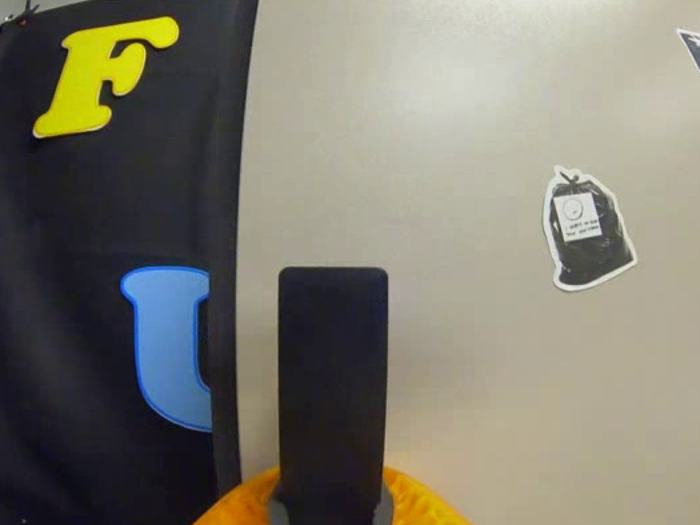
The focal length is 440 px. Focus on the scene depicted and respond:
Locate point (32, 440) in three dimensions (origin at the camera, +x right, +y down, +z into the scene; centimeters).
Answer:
(-56.4, 35.5, 54.3)

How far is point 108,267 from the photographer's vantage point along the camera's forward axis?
63.5 cm

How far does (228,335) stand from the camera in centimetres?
15.8

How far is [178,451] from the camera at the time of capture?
1.945ft

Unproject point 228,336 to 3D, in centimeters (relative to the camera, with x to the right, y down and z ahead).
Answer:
(-4.7, 3.2, 15.8)

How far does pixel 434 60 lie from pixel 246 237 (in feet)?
0.403

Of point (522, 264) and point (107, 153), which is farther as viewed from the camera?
point (107, 153)

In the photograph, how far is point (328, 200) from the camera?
16.5 centimetres

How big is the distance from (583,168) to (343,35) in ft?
0.423

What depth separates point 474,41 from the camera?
17.4cm

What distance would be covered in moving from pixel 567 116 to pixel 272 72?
13.6cm

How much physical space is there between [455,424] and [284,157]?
139mm

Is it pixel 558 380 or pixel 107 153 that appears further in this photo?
pixel 107 153

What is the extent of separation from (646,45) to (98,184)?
2.566 feet

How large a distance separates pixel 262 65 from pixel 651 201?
0.634 ft

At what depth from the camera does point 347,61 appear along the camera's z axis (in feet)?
0.573

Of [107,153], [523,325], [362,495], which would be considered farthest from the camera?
[107,153]

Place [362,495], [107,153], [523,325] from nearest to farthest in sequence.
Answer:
[362,495], [523,325], [107,153]

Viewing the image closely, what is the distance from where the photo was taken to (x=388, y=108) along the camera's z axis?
0.170 m

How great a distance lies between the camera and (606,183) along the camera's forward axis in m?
0.161

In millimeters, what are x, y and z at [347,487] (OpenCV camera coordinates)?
(0, 78, 114)

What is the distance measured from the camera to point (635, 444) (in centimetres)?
14.5
